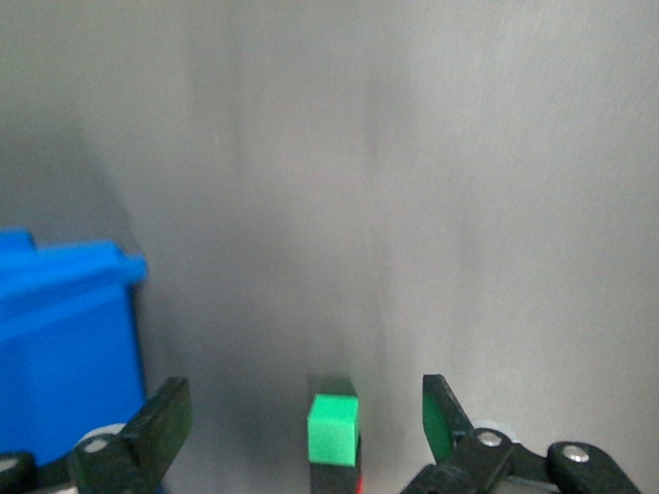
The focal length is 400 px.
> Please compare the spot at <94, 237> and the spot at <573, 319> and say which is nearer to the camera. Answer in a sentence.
Between the spot at <94, 237> and the spot at <573, 319>, the one closer to the camera is the spot at <573, 319>.
